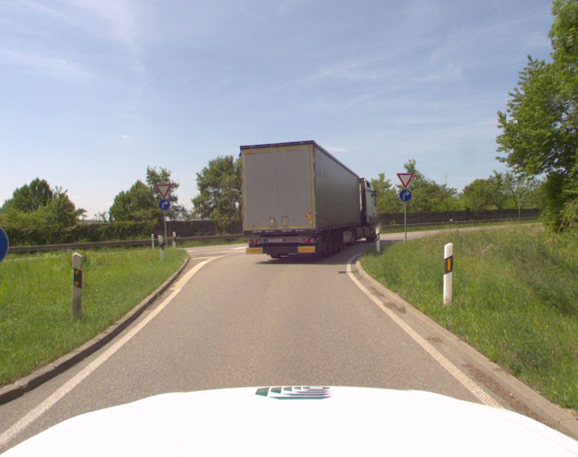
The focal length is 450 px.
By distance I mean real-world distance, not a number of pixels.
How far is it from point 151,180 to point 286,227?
36.0m

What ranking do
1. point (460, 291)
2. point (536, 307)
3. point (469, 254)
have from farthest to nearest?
point (469, 254) → point (460, 291) → point (536, 307)

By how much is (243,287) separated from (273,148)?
6110mm

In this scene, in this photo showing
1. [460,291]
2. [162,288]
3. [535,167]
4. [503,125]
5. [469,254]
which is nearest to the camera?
[460,291]

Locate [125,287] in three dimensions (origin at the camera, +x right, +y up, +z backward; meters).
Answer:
(-3.27, -1.16, -9.06)

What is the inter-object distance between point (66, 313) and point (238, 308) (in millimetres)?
2676

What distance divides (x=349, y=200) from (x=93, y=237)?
1981 centimetres

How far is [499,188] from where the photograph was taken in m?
71.7

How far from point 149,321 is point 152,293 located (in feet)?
7.11

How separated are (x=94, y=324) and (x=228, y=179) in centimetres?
4081

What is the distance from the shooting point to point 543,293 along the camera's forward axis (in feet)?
23.3

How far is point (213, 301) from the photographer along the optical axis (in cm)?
844

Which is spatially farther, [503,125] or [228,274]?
[503,125]

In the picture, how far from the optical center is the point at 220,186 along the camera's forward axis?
4945cm

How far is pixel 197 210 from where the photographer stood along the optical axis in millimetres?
51320

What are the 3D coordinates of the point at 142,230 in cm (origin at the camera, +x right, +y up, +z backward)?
(-1124, -9, -3456)

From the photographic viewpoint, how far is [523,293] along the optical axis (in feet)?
22.2

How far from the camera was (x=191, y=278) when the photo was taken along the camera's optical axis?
11720 millimetres

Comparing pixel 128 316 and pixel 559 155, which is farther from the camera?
pixel 559 155

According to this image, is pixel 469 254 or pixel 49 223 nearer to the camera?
pixel 469 254

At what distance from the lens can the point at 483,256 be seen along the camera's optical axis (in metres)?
10.0

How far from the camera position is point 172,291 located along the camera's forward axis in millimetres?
9767

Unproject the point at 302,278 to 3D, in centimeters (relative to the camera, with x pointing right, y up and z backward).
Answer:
(32, -124, -1145)
